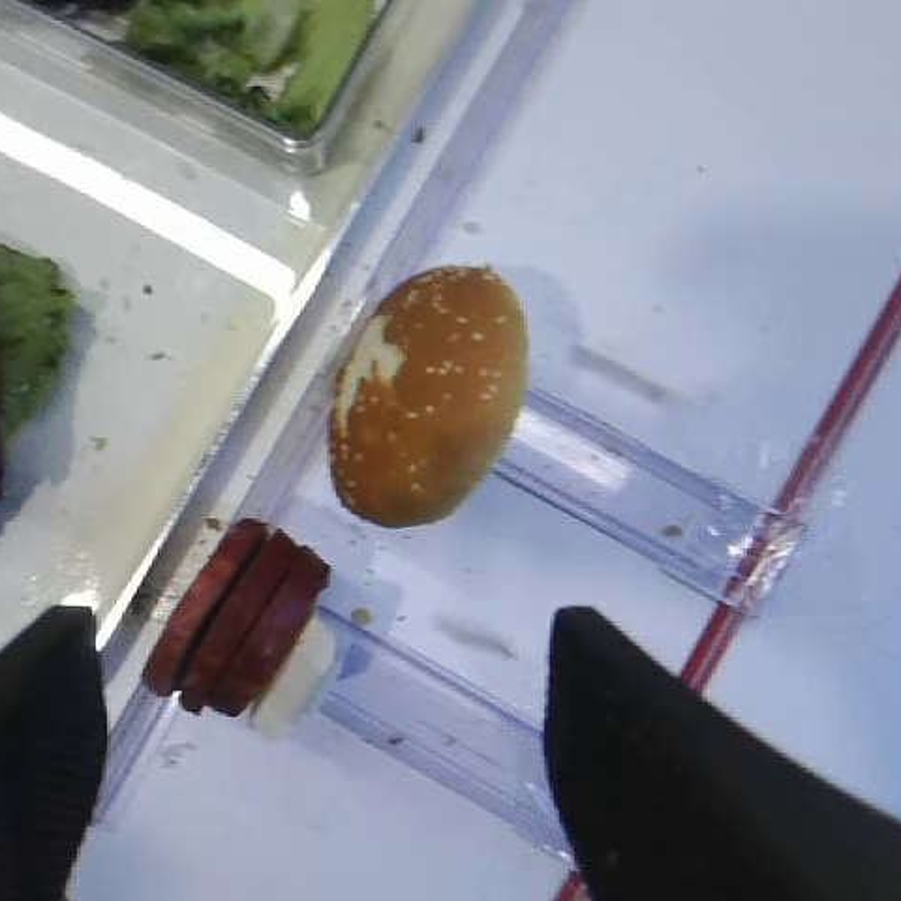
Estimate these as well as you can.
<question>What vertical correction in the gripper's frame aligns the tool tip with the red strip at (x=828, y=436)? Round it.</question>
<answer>For the arm to point straight at the red strip at (x=828, y=436), its up/down shift in the end effector's frame is 6 cm down.</answer>
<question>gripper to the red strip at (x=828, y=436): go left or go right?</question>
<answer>The red strip at (x=828, y=436) lies to the gripper's right.</answer>
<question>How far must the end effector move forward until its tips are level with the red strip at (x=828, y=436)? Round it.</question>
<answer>The approach-axis offset between the TCP and the red strip at (x=828, y=436) is 21 cm.</answer>
